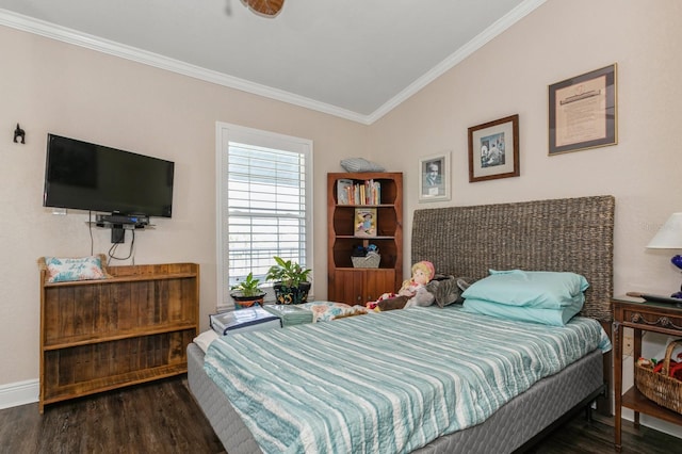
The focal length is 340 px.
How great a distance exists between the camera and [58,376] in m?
2.40

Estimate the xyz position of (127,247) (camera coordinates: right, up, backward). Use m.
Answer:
(-1.71, -0.17, -2.72)

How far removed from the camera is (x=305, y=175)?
3.76 meters

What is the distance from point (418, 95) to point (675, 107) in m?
2.12

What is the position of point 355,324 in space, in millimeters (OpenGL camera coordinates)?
(89, -603, -2105)

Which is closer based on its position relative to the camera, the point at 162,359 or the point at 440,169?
the point at 162,359

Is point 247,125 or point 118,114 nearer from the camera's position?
point 118,114

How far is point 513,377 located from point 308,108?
327 centimetres

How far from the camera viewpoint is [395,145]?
13.0 feet

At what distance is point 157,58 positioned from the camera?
2877 mm

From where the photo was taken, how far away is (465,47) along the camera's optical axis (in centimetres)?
312

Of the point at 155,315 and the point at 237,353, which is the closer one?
the point at 237,353

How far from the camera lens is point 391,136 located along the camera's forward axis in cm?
402

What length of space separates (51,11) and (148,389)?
276 centimetres

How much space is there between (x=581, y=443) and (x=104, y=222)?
134 inches

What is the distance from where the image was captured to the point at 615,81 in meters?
2.23

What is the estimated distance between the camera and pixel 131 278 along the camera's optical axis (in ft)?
8.14

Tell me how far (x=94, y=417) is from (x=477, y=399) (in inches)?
90.7

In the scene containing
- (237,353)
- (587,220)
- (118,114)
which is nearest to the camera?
(237,353)

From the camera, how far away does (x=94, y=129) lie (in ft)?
8.64

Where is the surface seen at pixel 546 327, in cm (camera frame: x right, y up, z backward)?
(119, -58, -197)

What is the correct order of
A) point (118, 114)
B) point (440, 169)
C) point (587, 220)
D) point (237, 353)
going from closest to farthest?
point (237, 353), point (587, 220), point (118, 114), point (440, 169)

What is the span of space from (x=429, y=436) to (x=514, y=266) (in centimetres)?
186
